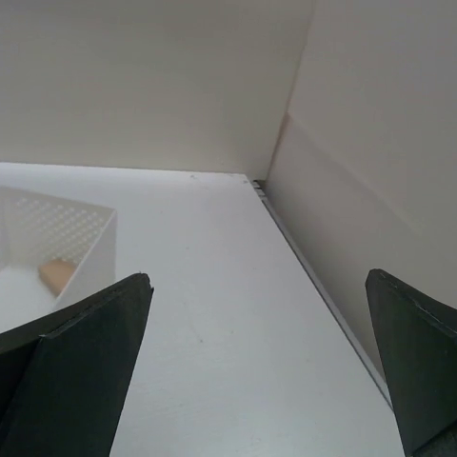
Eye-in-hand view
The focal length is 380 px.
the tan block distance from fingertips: 355 millimetres
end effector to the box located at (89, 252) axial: 125 millimetres
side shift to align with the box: 162 millimetres left
